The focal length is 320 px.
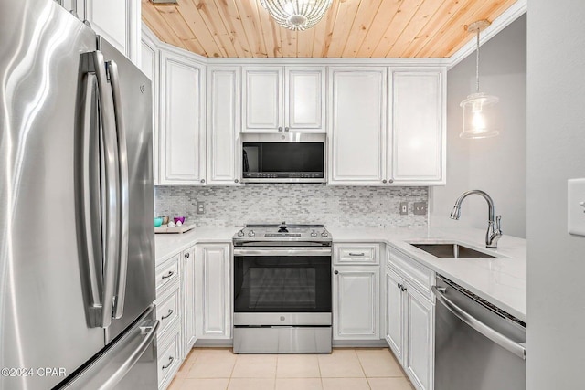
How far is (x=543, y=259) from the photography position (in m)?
0.69

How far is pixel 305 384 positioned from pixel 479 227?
1.92 metres

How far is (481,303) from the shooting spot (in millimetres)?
1194

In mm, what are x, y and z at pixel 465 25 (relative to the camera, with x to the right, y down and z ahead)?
(1237, -1215, 2260)

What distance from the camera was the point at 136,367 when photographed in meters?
1.07

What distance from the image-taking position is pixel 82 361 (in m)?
0.79

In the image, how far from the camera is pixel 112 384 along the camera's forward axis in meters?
0.88

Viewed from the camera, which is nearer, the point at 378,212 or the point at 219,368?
the point at 219,368

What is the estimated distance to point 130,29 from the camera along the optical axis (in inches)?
52.3

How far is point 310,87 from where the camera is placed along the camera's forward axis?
2.80 metres

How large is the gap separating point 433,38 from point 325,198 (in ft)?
5.23

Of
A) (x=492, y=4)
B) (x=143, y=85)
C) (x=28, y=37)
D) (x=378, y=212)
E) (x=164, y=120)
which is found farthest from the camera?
(x=378, y=212)

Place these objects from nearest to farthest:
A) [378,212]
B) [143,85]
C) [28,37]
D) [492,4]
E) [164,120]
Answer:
[28,37], [143,85], [492,4], [164,120], [378,212]

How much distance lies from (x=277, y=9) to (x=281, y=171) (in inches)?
51.6

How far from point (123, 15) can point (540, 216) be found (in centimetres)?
157

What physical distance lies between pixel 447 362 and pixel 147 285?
1.37 m

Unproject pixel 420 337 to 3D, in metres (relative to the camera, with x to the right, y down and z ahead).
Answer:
(0.73, 0.81, 1.80)

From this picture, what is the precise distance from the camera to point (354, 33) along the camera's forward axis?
2.33m

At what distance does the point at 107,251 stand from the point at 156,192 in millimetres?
2307

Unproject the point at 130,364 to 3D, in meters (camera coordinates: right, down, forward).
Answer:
(-0.50, 0.53, 0.98)

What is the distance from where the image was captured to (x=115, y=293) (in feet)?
2.89

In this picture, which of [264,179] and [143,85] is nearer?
[143,85]

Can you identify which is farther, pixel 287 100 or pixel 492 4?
pixel 287 100
